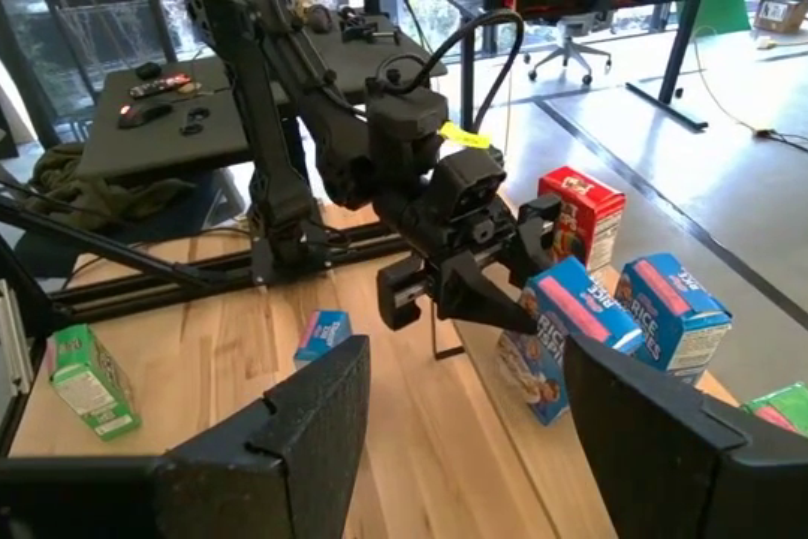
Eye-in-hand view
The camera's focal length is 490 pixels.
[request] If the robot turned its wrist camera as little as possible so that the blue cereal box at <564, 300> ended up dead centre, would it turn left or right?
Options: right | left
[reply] right
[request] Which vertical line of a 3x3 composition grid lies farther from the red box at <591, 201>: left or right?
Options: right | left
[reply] left
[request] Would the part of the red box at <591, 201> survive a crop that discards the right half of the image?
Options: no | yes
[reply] no
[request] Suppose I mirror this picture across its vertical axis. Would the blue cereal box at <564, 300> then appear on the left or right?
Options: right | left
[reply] left
